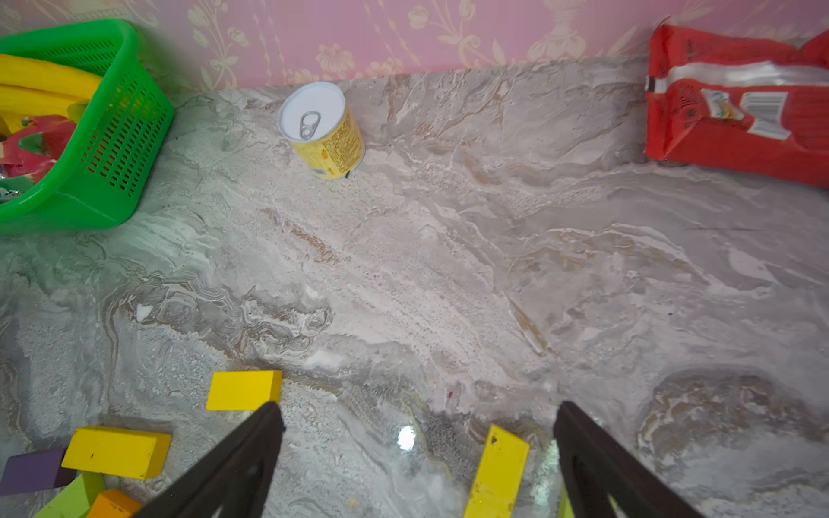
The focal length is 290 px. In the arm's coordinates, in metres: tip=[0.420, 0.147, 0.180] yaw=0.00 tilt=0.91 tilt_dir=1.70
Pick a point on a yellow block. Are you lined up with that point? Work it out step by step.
Yellow block: pixel (498, 475)
Where the gripper would land if it went straight down: (446, 408)
Error right in the picture ≈ 0.036 m
Error up in the picture ≈ -0.039 m
Picture right, in the arm's axes = (cos(yaw), sin(yaw)) = (cos(0.00), sin(0.00)) = (1.000, 0.000)
Picture up, in the arm's axes = (-sin(yaw), cos(yaw)) = (0.000, 1.000)
Move = error right * picture right + error up * picture up = 0.036 * (1.000, 0.000) + (-0.039) * (0.000, 1.000) = (0.036, -0.039) m
New position = tip + move = (0.420, 0.147) + (0.036, -0.039) = (0.456, 0.108) m
Length of the move = sqrt(0.036^2 + (-0.039)^2) = 0.053 m
Lined up (within 0.02 m)? 0.053 >= 0.02, so no
